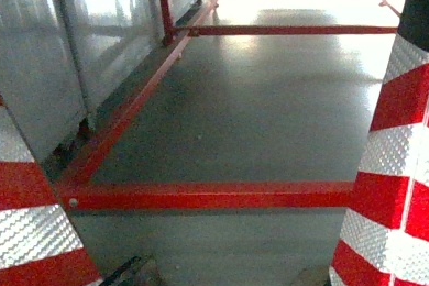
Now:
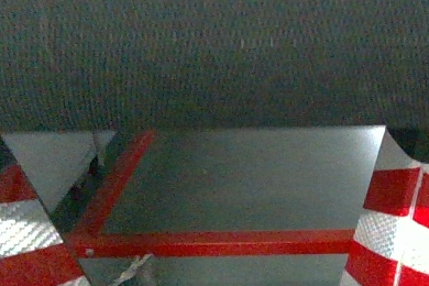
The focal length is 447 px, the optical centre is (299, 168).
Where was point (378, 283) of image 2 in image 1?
[387, 207]
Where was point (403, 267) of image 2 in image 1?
[415, 184]
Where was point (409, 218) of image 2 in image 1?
[423, 124]
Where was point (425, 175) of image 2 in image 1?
out of view
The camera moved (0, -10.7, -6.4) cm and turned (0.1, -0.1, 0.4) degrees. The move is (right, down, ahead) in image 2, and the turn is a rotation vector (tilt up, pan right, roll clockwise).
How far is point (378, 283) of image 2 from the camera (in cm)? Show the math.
Match in image 1: (387, 207)
Lens distortion: small
Without the rotation = (387, 207) rotated by (-0.1, 0.1, -0.4) degrees = (388, 207)
Shift in y = 207 − 283 = -76 px
Pixels from centre = 207 − 168 = 39 px
Depth = (focal length × move down − pixels from centre × move ahead) ÷ shift = (447 × (-10.7) − 39 × (-6.4)) ÷ (-76) = (-4782.9 − (-249.6)) ÷ (-76) = -4533.3 ÷ (-76) = 59.6 cm
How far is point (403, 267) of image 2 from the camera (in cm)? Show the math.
Match in image 1: (415, 184)
Lens distortion: small
Without the rotation = (415, 184) rotated by (-0.1, 0.1, -0.4) degrees = (416, 184)
Shift in y = 184 − 267 = -83 px
Pixels from centre = 184 − 168 = 16 px
Depth = (focal length × move down − pixels from centre × move ahead) ÷ shift = (447 × (-10.7) − 16 × (-6.4)) ÷ (-83) = (-4782.9 − (-102.4)) ÷ (-83) = -4680.5 ÷ (-83) = 56.4 cm
